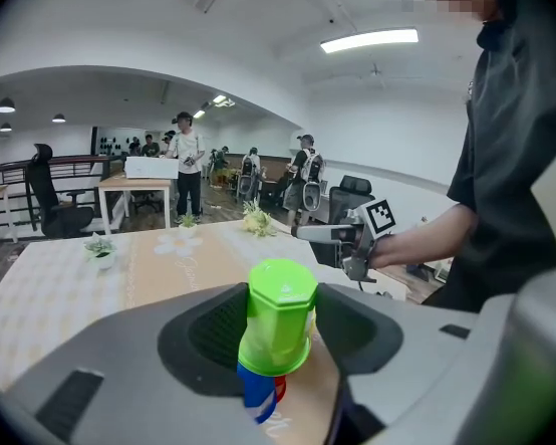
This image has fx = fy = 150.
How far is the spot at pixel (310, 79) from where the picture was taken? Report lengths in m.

2.592

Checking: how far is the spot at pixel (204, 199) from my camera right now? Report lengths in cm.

361.9

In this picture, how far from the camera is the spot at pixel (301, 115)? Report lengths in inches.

116.9

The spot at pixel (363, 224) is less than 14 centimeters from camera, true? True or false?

false

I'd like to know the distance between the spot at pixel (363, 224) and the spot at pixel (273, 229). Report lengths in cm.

51.0

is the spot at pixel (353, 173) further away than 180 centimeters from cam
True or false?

true

